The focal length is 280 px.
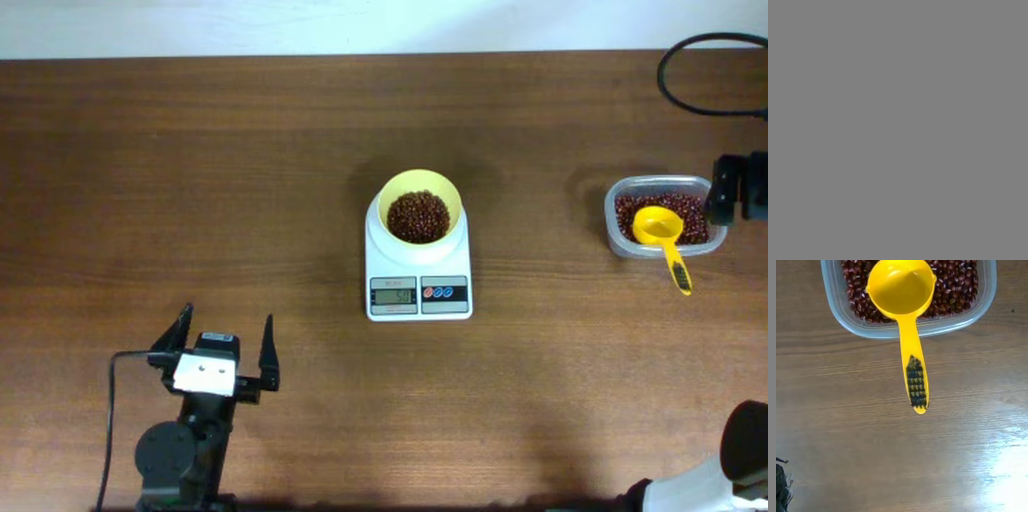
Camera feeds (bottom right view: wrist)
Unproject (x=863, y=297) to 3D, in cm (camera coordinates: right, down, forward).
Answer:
(-4.0, -9.2, 29.6)

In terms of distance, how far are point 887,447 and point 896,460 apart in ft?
0.07

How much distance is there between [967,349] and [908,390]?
122 millimetres

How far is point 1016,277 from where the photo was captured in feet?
1.05

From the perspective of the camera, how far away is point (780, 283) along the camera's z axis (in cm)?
34.1

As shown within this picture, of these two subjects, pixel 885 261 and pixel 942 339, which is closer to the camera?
pixel 885 261

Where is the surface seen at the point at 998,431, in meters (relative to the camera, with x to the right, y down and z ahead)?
(0.128, 0.061, 0.368)

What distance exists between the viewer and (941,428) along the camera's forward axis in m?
0.37

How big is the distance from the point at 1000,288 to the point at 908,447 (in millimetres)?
232

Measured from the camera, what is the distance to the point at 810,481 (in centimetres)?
40.4

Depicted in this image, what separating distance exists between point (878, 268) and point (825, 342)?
122 millimetres

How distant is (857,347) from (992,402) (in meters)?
0.18

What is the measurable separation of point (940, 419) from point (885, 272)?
191 millimetres

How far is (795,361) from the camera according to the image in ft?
1.19

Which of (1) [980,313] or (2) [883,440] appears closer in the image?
(1) [980,313]

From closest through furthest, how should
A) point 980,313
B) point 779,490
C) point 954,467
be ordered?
point 779,490, point 980,313, point 954,467

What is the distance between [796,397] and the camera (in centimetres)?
37.5

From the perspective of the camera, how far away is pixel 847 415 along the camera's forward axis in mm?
376

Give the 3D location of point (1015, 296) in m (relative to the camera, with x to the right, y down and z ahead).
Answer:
(0.135, -0.107, 0.325)

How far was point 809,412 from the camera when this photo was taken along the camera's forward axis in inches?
14.91

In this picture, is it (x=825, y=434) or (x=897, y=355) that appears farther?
(x=825, y=434)

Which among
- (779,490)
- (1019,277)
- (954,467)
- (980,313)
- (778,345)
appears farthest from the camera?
(954,467)

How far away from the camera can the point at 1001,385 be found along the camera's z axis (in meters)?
0.35
